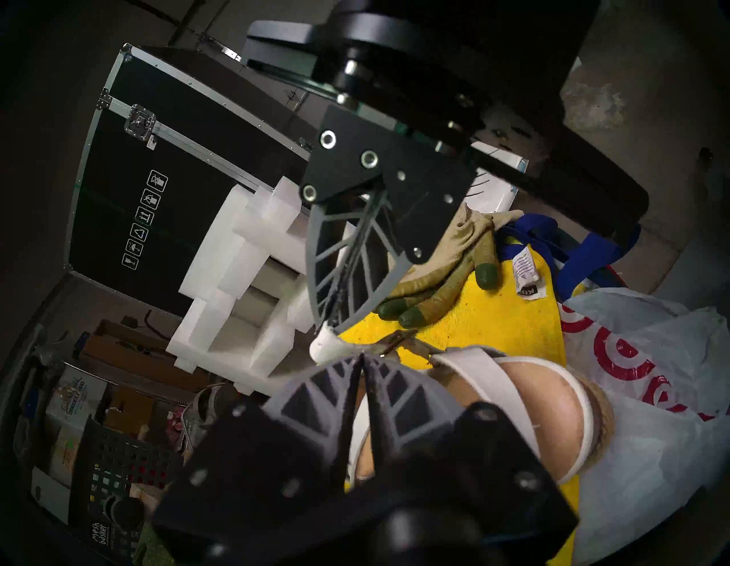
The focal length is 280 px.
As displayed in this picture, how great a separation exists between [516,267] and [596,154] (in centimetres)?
16.0

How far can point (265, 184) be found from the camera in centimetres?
101.7

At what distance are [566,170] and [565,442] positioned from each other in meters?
0.094

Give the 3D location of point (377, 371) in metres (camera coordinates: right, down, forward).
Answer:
(0.006, 0.034, 0.105)

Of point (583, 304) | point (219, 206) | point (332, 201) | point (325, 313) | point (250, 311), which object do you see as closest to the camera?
point (332, 201)

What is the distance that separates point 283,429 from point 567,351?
0.189 metres

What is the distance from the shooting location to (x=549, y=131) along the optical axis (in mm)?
62

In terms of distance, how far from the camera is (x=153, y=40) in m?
1.800

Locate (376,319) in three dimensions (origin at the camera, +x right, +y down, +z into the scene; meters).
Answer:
(0.015, 0.044, 0.316)

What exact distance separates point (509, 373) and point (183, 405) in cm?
249.1

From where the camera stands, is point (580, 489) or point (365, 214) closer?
point (365, 214)

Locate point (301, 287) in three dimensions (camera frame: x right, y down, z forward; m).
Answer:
(-0.233, 0.024, 1.040)

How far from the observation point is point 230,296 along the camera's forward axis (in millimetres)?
914

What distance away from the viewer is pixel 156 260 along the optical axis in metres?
1.126

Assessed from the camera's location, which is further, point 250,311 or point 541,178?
point 250,311

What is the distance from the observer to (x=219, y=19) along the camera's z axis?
6.457 feet

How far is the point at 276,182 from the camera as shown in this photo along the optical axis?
1.022 m

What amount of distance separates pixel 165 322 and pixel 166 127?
76.91 inches

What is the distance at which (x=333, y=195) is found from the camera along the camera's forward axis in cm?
9.2

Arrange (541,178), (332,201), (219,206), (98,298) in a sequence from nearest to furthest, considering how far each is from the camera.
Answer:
(541,178), (332,201), (219,206), (98,298)

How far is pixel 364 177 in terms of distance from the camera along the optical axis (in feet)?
0.278

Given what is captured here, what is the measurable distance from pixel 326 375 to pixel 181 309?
1512mm

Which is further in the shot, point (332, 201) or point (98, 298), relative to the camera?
point (98, 298)
